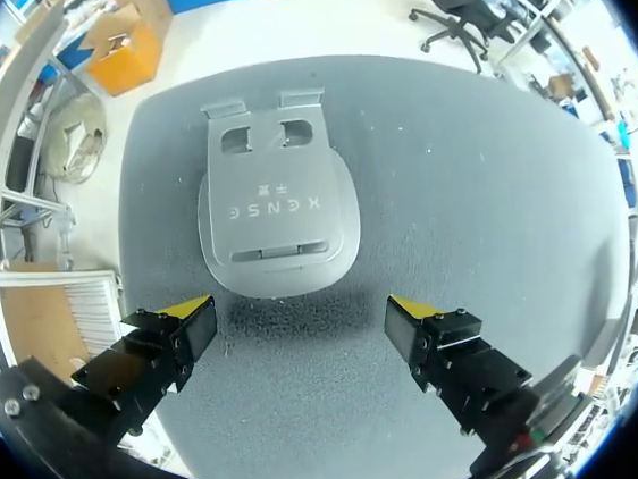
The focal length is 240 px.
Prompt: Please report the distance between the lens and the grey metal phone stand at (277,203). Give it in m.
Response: 0.106

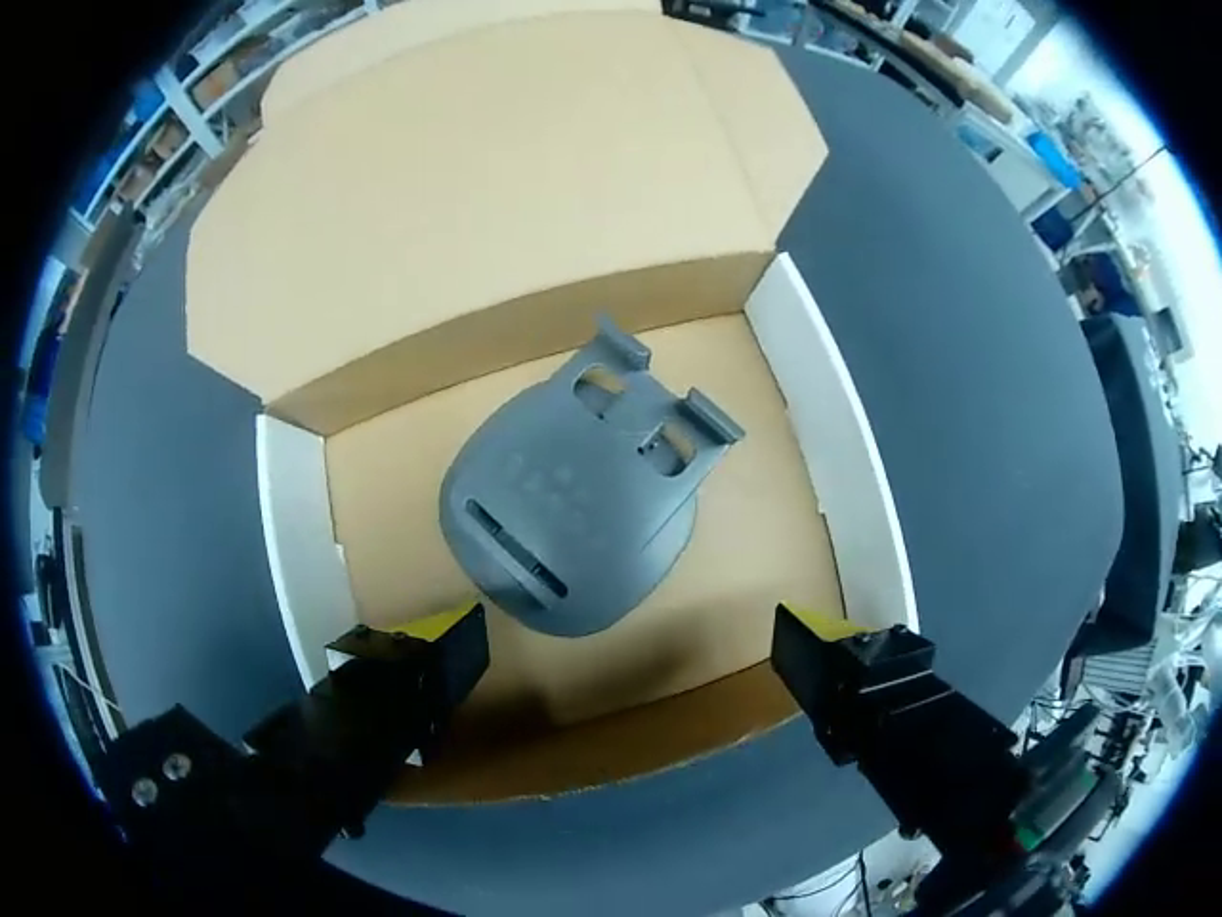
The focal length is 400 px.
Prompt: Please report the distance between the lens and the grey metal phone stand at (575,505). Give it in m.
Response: 0.144

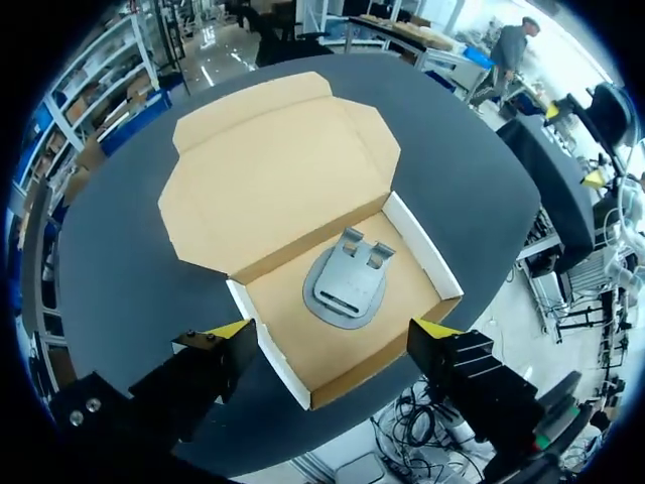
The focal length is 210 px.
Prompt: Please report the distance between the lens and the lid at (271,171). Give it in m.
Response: 0.195

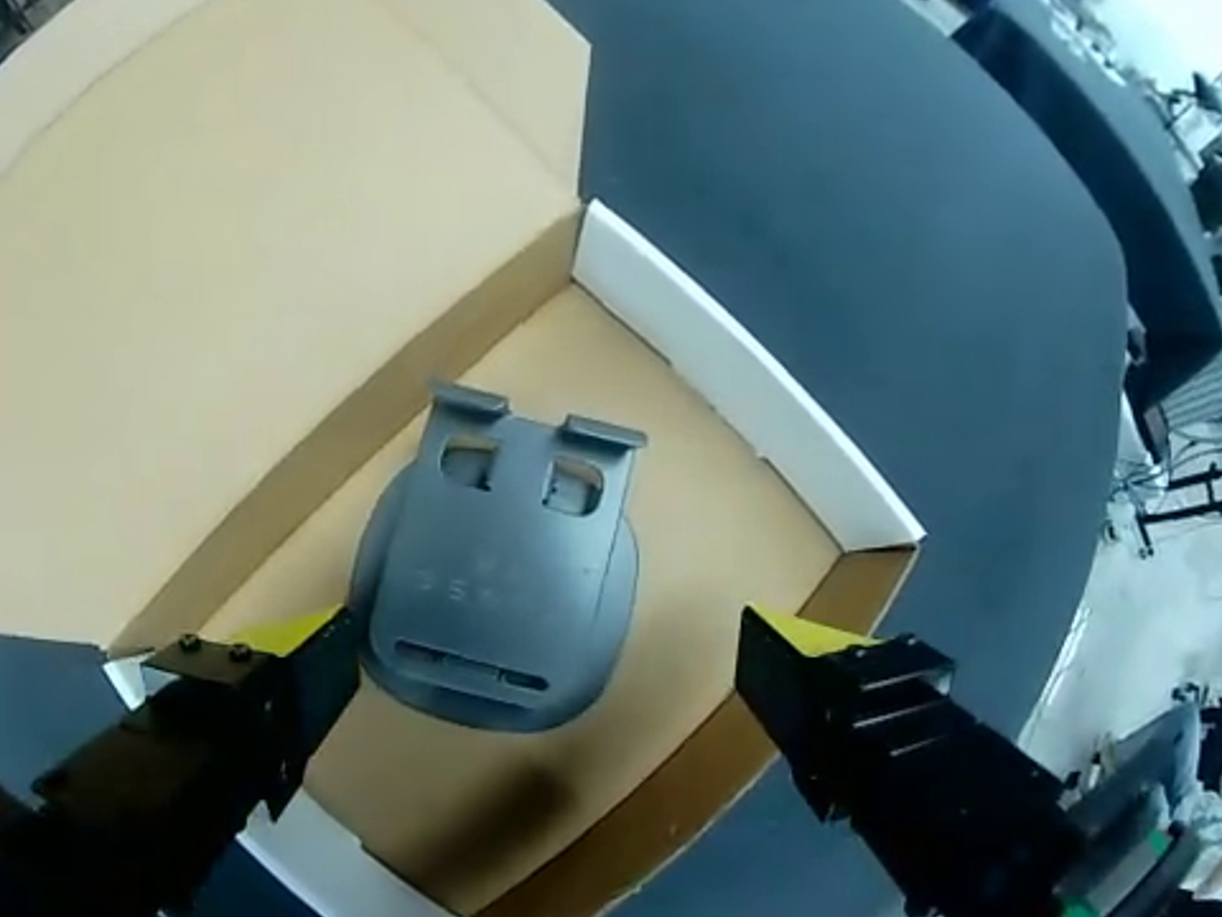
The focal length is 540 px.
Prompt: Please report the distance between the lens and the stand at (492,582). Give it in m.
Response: 0.146

